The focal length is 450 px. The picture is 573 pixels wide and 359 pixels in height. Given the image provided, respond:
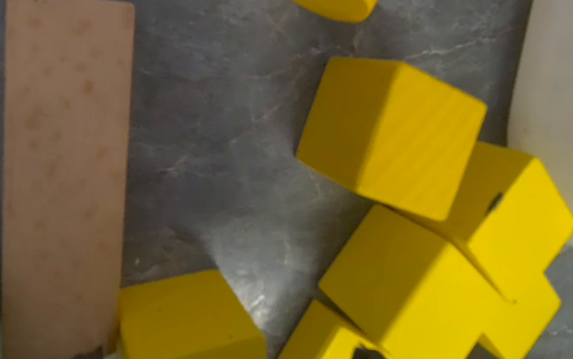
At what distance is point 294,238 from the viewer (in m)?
0.138

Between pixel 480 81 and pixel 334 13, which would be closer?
pixel 334 13

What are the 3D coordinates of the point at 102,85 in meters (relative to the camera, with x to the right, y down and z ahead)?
(-0.038, -0.018, 0.087)

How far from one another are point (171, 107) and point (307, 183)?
4.6 cm

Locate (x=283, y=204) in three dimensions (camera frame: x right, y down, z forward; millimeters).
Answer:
(-2, 6, 133)

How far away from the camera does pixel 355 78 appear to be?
0.114 m

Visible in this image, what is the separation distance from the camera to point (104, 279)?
0.098 meters

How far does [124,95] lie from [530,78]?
4.79 inches

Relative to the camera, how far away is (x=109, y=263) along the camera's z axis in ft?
0.321

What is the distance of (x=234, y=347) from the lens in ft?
0.329

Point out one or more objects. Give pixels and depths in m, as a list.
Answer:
- flat tan slab [66,173]: 0.088 m

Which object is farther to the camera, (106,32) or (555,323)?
(555,323)

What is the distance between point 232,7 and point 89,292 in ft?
0.238

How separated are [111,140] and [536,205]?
0.112m

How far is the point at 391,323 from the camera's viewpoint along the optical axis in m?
0.122

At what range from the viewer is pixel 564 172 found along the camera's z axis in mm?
142

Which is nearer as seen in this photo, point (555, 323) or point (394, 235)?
point (394, 235)

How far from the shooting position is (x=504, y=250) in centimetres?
13.3
